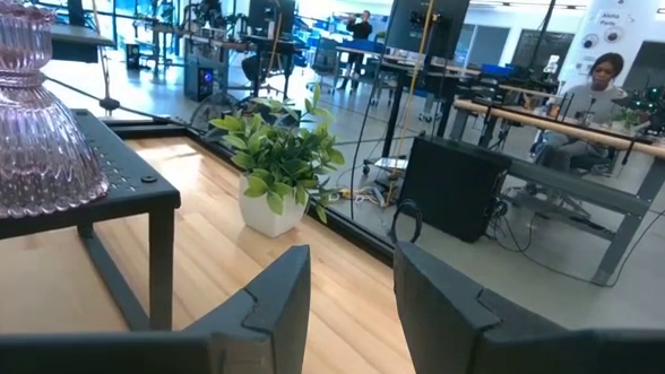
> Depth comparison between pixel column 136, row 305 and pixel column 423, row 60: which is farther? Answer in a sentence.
That's pixel column 423, row 60.
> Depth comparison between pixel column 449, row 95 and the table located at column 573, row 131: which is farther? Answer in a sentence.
That's pixel column 449, row 95.
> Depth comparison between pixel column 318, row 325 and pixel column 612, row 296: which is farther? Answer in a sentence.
That's pixel column 612, row 296.
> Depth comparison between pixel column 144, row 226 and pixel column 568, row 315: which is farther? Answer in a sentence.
That's pixel column 568, row 315.
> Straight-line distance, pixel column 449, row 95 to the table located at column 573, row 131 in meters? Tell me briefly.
About 0.88m, straight-line.
